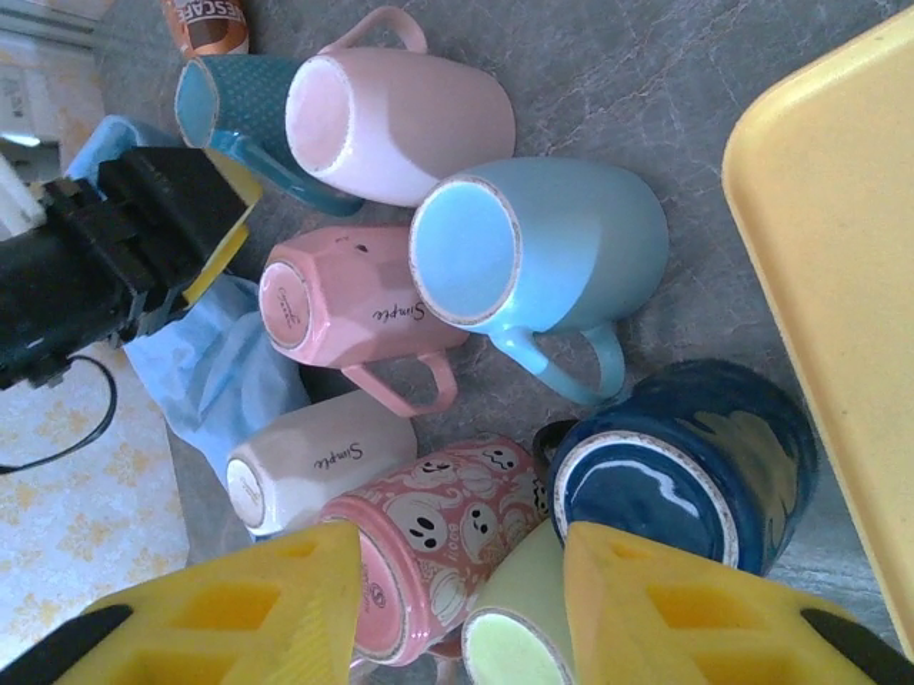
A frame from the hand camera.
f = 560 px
Q1. If the robot turned its wrist camera as little as possible so that the cream mug at pixel (307, 478) ended up dead centre, would it turn right or left?
A1. Left

Q2. Would pushing the cream mug at pixel (307, 478) to the right, as seen from the camera, move it toward the light blue mug at pixel (550, 250)?
A2. Yes

Q3. If you cropped rows off the bottom of the photo one at a time, which of the cream mug at pixel (307, 478) or the light blue mug at pixel (550, 250) would disappear first?
A3. The cream mug

Q4. Turn the image a quarter turn counterclockwise. Which of the cream mug at pixel (307, 478) or the light blue mug at pixel (550, 250) would then be further left?
A4. The light blue mug

